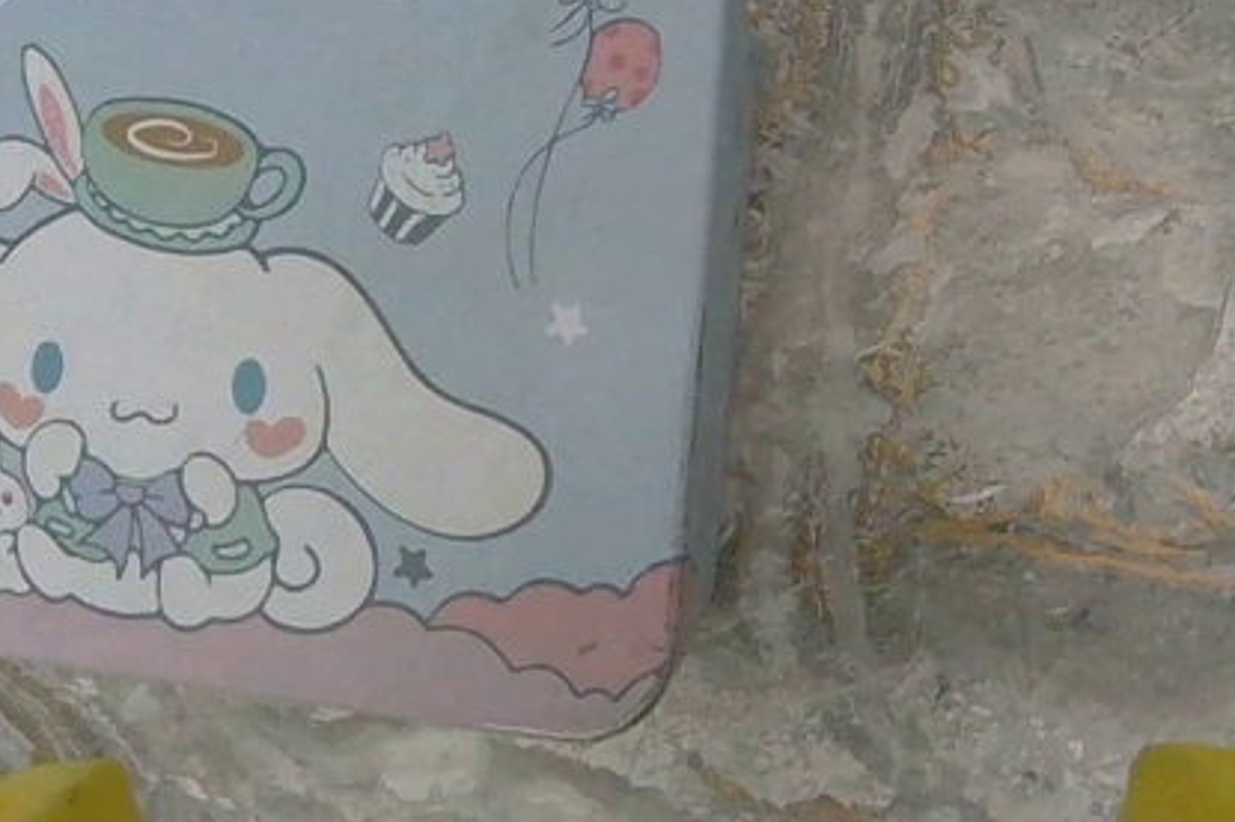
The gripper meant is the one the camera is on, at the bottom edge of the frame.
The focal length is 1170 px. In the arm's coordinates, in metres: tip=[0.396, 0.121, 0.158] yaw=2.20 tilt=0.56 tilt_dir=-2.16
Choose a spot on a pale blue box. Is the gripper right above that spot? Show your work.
Pale blue box: at (203, 248)
Going straight down, the gripper lands at: (779, 602)
Error right in the picture ≈ -0.078 m
Error up in the picture ≈ 0.061 m
Picture right, in the arm's axes = (cos(yaw), sin(yaw)) = (cos(2.20), sin(2.20)) = (-0.589, 0.808)
Picture up, in the arm's axes = (-sin(yaw), cos(yaw)) = (-0.808, -0.589)
Move = error right × picture right + error up × picture up = -0.078 × (-0.589, 0.808) + 0.061 × (-0.808, -0.589) = (-0.003, -0.099) m
New position = tip + move = (0.396, 0.121) + (-0.003, -0.099) = (0.393, 0.022) m
Length of the move = √((-0.003)² + (-0.099)²) = 0.099 m
Lined up (within 0.02 m)? 0.099 ≥ 0.02, so no
